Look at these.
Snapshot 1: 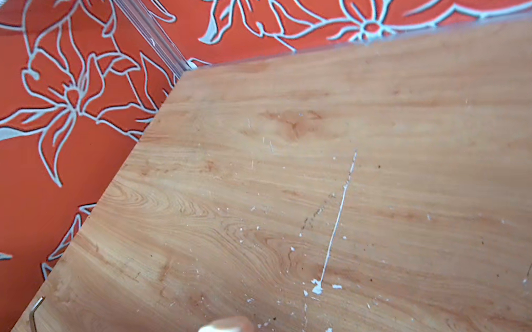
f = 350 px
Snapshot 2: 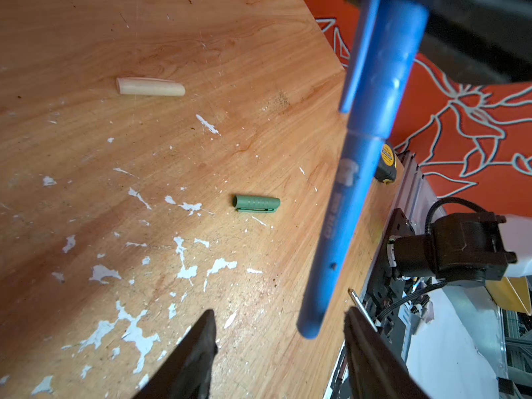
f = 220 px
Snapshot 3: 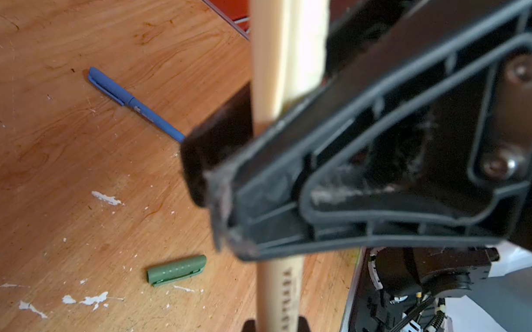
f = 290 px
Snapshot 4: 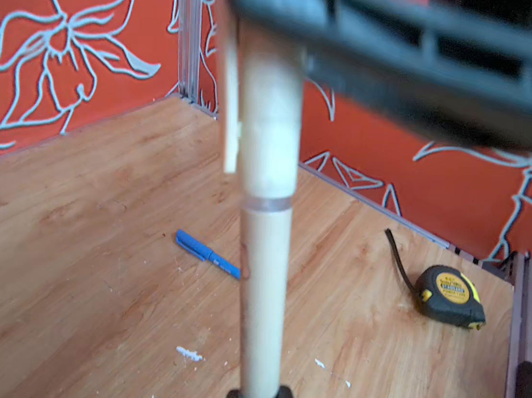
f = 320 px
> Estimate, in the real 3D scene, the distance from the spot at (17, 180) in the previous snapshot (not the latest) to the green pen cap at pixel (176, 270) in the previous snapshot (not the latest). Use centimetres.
about 16.4 centimetres
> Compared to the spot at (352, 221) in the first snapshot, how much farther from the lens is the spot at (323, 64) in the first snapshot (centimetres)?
about 20.1 centimetres
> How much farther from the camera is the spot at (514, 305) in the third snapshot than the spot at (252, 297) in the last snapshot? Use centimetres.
45.9 centimetres
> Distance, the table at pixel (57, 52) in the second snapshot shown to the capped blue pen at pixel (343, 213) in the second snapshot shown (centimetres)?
about 26.0 centimetres
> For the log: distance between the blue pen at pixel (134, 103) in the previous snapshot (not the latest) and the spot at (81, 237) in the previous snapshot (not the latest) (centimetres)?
about 15.8 centimetres
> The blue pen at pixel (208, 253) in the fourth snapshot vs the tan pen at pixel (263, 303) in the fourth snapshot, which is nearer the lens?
the tan pen
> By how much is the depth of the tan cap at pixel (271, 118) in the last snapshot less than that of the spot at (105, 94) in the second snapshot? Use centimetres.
13.9 centimetres
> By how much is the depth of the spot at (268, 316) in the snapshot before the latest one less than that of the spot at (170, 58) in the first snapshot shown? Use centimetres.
82.8 centimetres
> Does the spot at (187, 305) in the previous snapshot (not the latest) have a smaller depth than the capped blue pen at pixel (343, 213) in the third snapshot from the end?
no
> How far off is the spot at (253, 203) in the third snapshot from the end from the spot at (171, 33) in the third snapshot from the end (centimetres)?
about 20.4 centimetres
